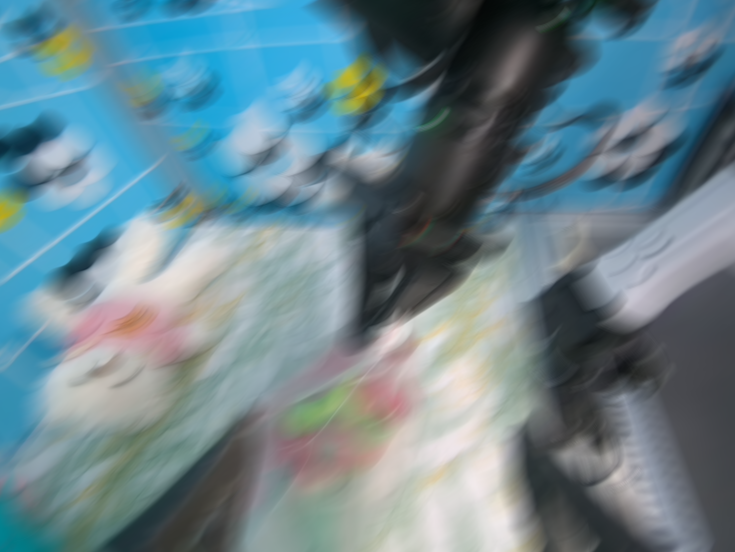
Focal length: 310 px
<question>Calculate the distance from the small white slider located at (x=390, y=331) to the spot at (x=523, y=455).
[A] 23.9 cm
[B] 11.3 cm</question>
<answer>[B]</answer>
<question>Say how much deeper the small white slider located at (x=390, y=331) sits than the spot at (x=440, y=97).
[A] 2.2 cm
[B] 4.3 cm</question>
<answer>[B]</answer>
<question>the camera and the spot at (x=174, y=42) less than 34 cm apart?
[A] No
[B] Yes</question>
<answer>[A]</answer>
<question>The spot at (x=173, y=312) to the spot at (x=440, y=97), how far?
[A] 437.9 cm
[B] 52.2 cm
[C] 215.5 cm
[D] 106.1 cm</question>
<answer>[B]</answer>
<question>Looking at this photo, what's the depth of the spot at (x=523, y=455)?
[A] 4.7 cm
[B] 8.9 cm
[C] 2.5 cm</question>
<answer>[B]</answer>
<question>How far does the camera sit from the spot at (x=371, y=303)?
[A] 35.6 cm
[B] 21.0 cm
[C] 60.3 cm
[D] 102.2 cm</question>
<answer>[B]</answer>
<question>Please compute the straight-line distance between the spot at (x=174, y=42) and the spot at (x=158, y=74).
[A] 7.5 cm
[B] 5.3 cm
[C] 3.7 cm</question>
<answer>[A]</answer>
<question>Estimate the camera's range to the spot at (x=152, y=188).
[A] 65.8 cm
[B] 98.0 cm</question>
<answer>[A]</answer>
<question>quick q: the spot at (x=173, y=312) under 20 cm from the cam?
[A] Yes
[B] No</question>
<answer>[B]</answer>
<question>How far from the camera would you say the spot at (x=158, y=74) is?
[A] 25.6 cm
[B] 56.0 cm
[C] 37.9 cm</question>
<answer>[B]</answer>
